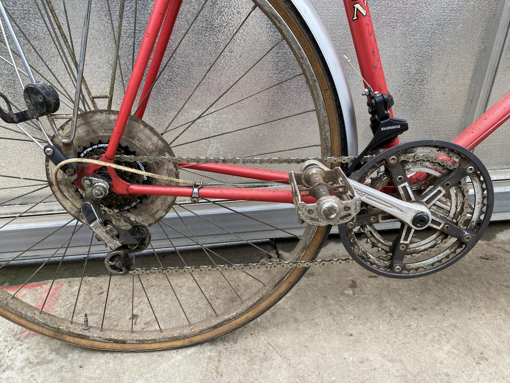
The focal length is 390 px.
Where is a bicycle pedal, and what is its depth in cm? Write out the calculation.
Location: (324, 194)
Endpoints: (290, 171), (352, 219)
Span in the image = √((352 − 290)² + (219 − 171)²) = 78 px
Actual span ≈ 9.6 cm
Distance from the camera = focal length × actual span ÷ span in the image = 390 × 9.6 ÷ 78 = 48.0 cm
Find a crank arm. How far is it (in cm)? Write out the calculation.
Location: (394, 206)
Endpoints: (350, 182), (429, 221)
Span in the image = √((429 − 350)² + (221 − 182)²) = 88 px
Actual span ≈ 11.9 cm
Distance from the camera = focal length × actual span ÷ span in the image = 390 × 11.9 ÷ 88 = 52.7 cm
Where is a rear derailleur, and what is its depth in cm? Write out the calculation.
Location: (111, 229)
Endpoints: (83, 177), (132, 267)
Span in the image = √((132 − 83)² + (267 − 177)²) = 102 px
Actual span ≈ 14.0 cm
Distance from the camera = focal length × actual span ÷ span in the image = 390 × 14.0 ÷ 102 = 53.5 cm
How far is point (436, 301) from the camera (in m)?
0.711
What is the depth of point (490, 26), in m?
0.738
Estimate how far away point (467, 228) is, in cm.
57.2
